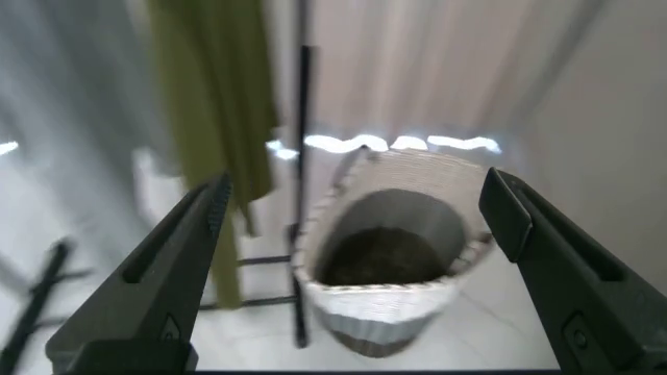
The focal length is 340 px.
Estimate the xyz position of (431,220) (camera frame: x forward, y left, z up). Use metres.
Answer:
(0.998, -0.305, -0.105)

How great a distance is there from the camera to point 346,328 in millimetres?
757

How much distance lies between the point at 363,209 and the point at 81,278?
865 mm

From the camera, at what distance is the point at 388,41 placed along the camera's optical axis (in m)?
1.248

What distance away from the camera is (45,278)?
951 mm

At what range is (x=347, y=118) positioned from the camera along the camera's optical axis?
1.483 metres

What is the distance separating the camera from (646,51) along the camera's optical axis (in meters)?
0.920

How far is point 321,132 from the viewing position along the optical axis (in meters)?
1.529

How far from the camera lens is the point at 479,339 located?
3.240 feet

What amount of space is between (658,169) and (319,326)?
1021 mm

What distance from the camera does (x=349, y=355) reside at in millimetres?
926

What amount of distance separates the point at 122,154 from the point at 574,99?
133.2 cm

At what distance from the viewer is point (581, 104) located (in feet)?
3.600

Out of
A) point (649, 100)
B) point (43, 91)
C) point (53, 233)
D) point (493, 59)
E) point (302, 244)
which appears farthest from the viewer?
point (493, 59)

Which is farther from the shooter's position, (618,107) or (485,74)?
(485,74)

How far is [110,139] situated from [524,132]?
137.0 cm

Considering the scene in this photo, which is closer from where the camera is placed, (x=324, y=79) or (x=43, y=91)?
(x=43, y=91)

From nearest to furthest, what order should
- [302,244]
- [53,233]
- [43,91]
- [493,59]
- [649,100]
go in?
[43,91], [302,244], [649,100], [53,233], [493,59]

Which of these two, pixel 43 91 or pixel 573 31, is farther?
pixel 573 31

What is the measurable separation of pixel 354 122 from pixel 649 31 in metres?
0.982

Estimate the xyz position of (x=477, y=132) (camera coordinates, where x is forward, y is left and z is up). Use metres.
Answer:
(1.621, -0.720, 0.253)

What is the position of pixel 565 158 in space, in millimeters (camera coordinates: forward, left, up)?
(1136, -810, 89)

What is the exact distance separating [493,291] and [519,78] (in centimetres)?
90.4
